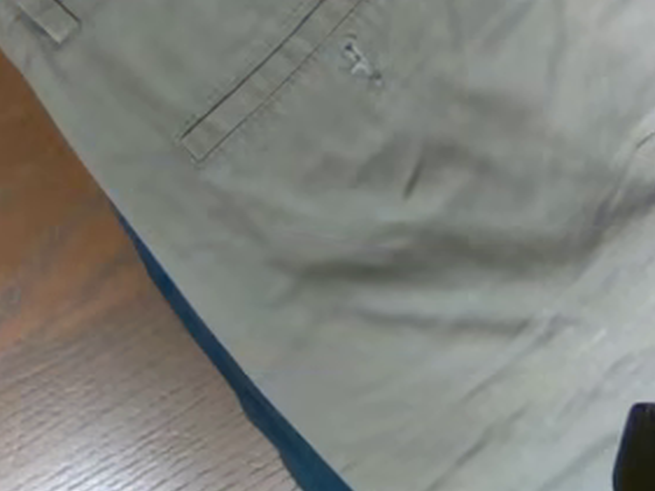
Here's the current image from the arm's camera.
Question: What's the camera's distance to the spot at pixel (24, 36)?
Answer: Around 24.5 cm.

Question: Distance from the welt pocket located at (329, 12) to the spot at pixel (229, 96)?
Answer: 4.7 cm

